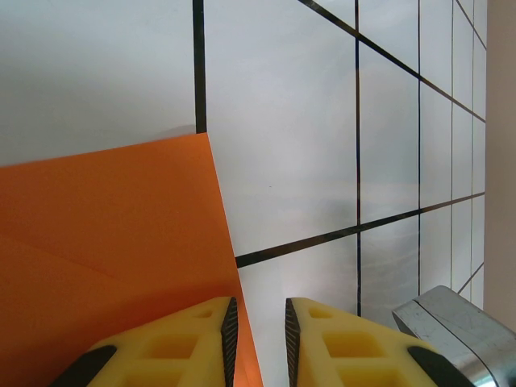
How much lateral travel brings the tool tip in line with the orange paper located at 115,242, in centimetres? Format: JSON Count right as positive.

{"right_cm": -3.5}

